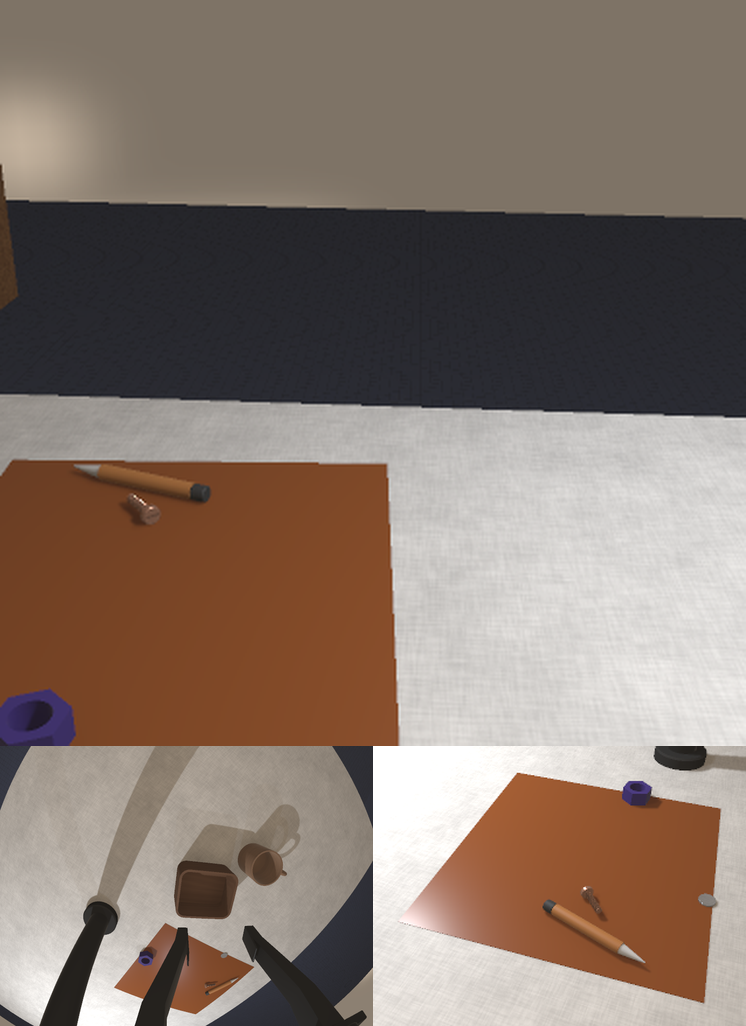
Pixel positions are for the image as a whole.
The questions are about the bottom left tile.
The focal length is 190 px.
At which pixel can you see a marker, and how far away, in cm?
(220, 986), 59.6 cm

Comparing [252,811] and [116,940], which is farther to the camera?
[116,940]

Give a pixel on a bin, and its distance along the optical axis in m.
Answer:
[204,890], 0.455 m

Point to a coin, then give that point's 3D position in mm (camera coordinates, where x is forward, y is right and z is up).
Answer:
(223,955), at (546, 113, -209)

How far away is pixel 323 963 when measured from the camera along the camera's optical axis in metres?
1.885

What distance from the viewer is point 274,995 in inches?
77.68

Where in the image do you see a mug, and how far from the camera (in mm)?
(262, 865), 446 mm

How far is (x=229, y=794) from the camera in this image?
37.7 cm

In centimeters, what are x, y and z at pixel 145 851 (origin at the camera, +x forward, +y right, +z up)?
(40.6, -9.0, 7.5)

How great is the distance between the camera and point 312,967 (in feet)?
6.116

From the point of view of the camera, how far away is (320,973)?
1973mm

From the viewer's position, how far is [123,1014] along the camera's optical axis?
63.6 cm

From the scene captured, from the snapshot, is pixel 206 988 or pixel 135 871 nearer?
pixel 135 871

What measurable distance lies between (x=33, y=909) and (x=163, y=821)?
43.9 centimetres

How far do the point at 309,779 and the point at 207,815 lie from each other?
0.995 feet

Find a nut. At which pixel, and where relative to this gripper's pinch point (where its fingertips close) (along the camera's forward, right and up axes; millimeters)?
(144, 960), offset (366, -143, -177)

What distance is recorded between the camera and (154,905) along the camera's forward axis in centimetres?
45.8

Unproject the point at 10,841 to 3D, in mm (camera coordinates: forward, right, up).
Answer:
(344, -463, 116)

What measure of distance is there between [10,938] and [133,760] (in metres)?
0.682

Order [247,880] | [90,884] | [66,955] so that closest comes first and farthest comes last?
1. [90,884]
2. [247,880]
3. [66,955]

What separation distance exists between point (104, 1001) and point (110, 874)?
0.516 m

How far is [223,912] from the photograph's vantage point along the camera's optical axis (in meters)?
0.431
